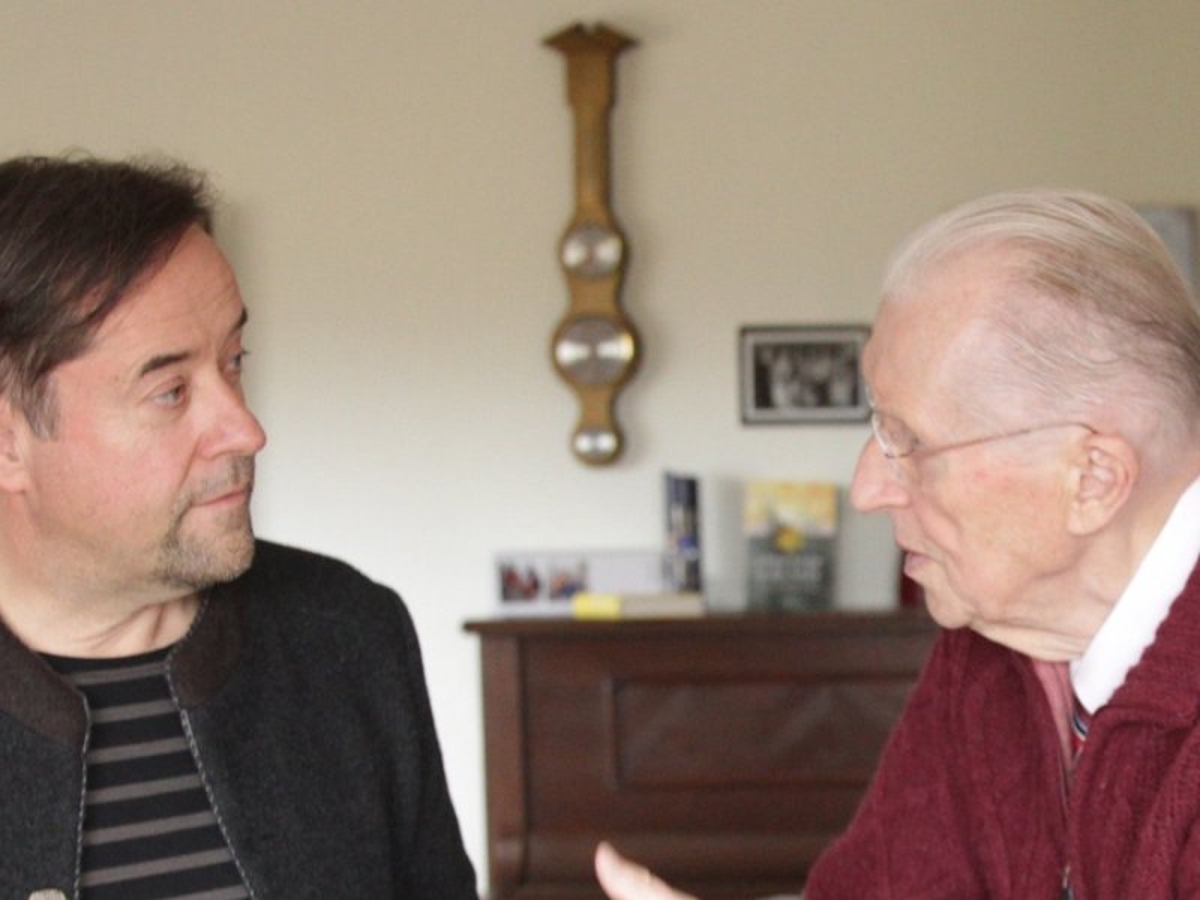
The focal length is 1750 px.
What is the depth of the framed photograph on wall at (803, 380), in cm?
458.2
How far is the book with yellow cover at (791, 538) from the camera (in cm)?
441.8
